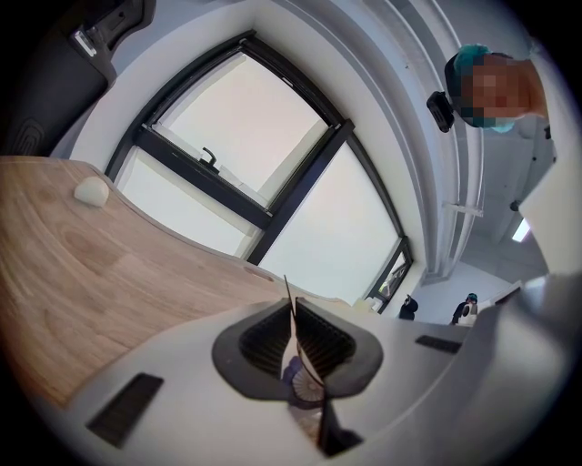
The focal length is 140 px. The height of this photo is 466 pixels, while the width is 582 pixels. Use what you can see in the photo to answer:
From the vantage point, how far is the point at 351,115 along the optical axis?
0.690 m

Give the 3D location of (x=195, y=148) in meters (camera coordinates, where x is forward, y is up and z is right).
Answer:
(0.521, 0.408, -0.470)

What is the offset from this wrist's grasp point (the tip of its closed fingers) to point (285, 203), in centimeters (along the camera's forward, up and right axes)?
(60.0, 20.9, -4.0)

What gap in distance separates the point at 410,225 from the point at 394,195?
0.519 m

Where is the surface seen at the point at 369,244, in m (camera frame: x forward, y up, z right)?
(1.326, -0.121, 0.813)

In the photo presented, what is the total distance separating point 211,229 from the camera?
2.148 feet

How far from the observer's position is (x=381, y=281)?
5.199 feet

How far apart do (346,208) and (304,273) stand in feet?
2.000

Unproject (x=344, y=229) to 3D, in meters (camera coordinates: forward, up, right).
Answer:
(1.096, 0.025, 0.432)

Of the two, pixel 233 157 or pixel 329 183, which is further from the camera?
pixel 329 183

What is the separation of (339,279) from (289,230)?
0.772 m

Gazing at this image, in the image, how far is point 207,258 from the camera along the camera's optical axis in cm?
30.3

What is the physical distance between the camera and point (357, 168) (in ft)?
3.259

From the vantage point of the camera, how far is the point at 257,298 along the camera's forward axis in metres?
0.302

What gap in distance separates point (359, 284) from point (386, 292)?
4.023 feet

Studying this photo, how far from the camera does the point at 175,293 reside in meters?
0.158

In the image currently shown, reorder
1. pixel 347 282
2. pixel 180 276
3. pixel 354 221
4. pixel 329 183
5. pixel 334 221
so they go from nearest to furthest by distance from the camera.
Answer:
1. pixel 180 276
2. pixel 329 183
3. pixel 334 221
4. pixel 354 221
5. pixel 347 282

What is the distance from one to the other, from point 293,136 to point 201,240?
0.776 meters

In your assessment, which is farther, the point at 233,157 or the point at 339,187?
the point at 339,187

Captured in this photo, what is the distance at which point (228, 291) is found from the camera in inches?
10.03

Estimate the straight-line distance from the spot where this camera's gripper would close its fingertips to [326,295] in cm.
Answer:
129.9

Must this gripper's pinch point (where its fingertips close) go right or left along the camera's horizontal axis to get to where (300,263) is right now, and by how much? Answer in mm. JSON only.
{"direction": "right", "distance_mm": 54}

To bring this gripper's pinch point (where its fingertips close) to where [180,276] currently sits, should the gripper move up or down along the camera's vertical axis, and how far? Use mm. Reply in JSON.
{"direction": "down", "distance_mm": 21}

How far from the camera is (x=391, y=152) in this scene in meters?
0.748

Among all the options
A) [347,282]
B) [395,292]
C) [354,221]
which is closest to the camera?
[354,221]

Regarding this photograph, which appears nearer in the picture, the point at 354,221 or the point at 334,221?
the point at 334,221

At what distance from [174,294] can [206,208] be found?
0.568 m
